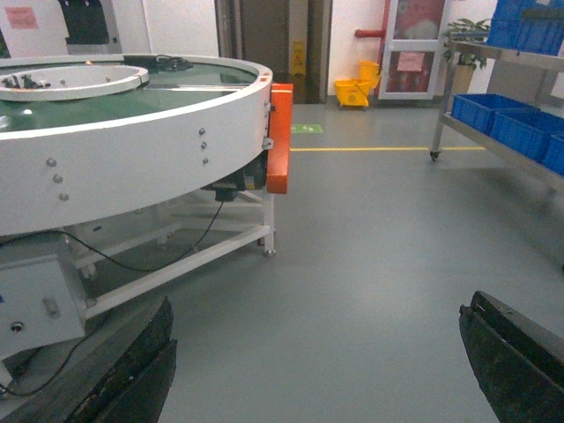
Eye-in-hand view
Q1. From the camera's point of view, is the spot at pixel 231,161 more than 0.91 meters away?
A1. Yes

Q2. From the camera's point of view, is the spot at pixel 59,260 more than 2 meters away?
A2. No

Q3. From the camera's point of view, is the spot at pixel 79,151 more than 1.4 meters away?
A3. No

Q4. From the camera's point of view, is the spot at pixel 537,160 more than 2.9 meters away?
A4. No

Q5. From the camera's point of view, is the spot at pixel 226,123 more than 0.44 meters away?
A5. Yes

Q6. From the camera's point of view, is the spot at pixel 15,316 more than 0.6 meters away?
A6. Yes

